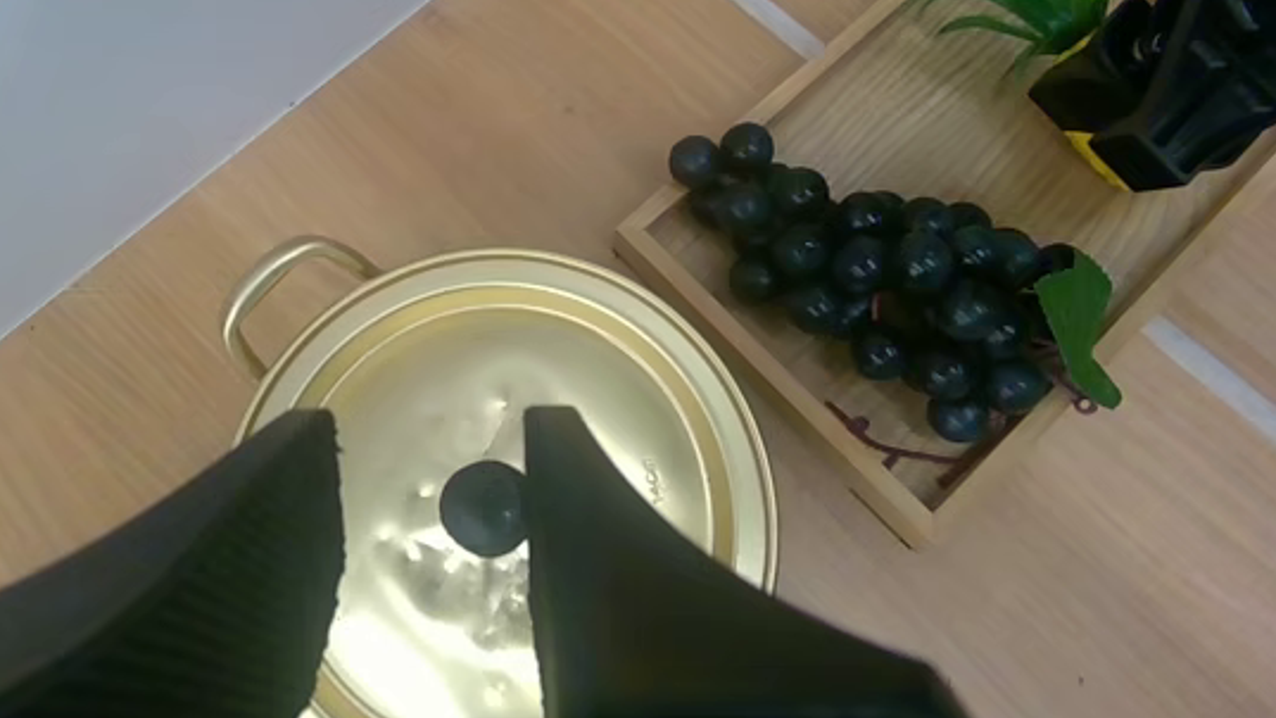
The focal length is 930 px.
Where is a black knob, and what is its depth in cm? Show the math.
Position in the image: (481, 498)
Edge pixels: (482, 462), (482, 555)
Apparent span = 555 − 462 = 93 px
Actual span ≈ 2.5 cm
Distance from the camera = focal length × actual span / apparent span = 930 × 2.5 / 93 = 25.0 cm
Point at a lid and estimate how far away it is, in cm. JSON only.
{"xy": [428, 362], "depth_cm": 30.4}
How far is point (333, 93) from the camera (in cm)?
42.3
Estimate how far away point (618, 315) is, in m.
0.30
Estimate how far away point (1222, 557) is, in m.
0.33
